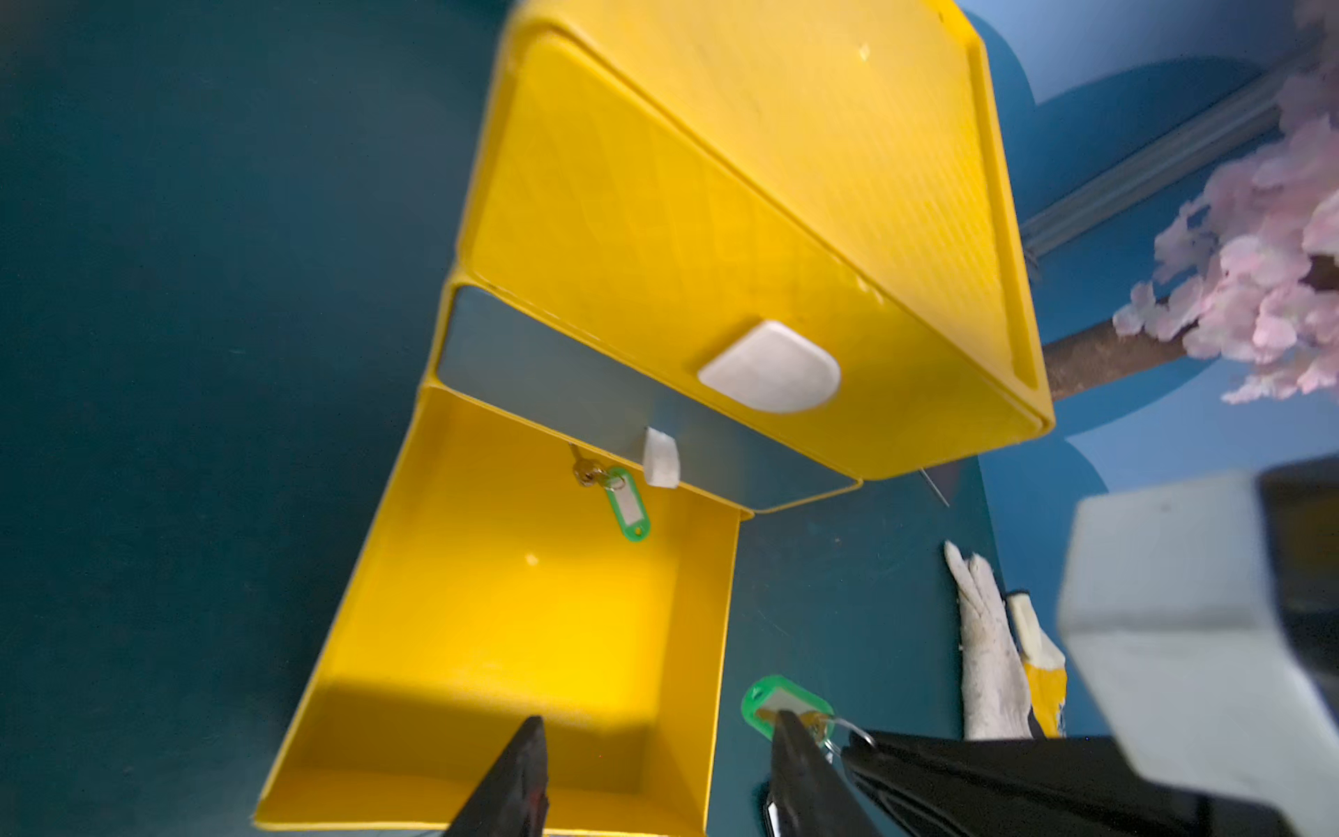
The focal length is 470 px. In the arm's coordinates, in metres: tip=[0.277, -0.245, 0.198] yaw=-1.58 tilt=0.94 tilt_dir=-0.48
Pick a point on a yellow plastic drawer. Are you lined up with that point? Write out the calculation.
Yellow plastic drawer: at (509, 614)
Going straight down, the gripper lands at: (472, 654)
Offset right in the picture ≈ 0.017 m
Offset up in the picture ≈ 0.018 m
Picture right, in the arm's axes = (cos(yaw), sin(yaw)) = (cos(-1.58), sin(-1.58)) = (-0.009, -1.000)
Picture up, in the arm's axes = (-sin(yaw), cos(yaw)) = (1.000, -0.009)
Move = offset right · picture right + offset up · picture up = 0.017 · (-0.009, -1.000) + 0.018 · (1.000, -0.009) = (0.018, -0.017) m
Target = tip + move = (0.277, -0.245) + (0.018, -0.017) = (0.295, -0.262) m
Length of the move = √(0.018² + (-0.017)²) = 0.025 m
Lined up (within 0.02 m)? 0.025 ≥ 0.02, so no
